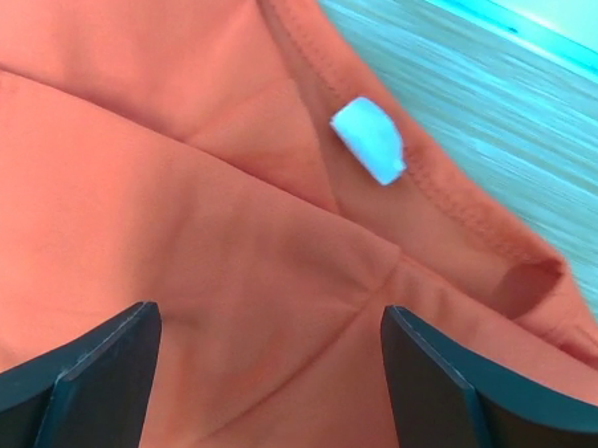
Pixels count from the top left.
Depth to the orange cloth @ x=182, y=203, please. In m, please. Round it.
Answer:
0.15 m
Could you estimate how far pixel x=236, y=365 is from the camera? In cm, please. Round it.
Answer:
15 cm
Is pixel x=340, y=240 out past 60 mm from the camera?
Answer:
yes
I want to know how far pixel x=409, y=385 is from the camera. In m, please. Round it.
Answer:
0.12 m
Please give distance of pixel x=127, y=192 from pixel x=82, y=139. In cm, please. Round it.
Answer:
2 cm
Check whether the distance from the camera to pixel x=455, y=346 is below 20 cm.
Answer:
yes
